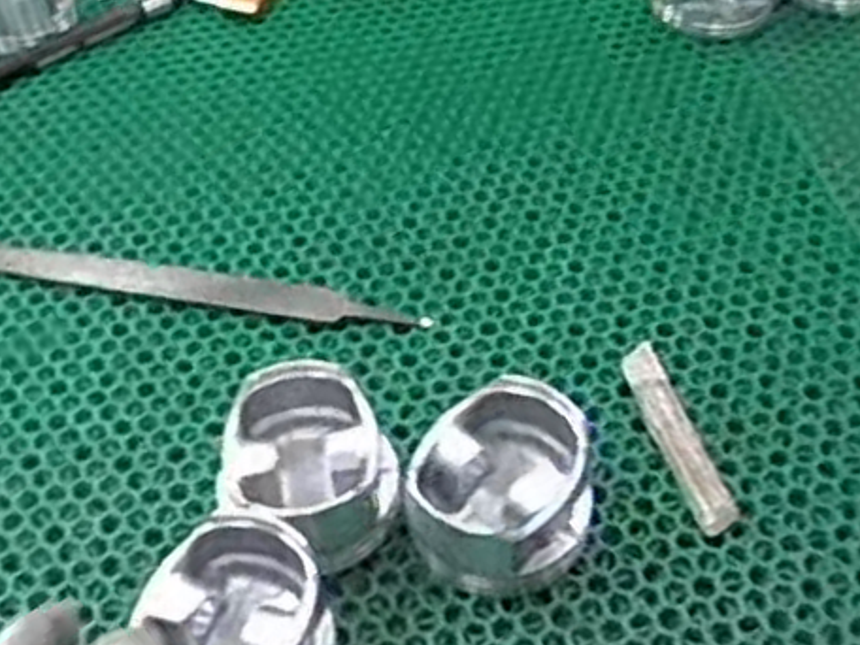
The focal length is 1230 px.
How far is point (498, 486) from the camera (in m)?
0.474
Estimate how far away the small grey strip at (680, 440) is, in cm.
54.3
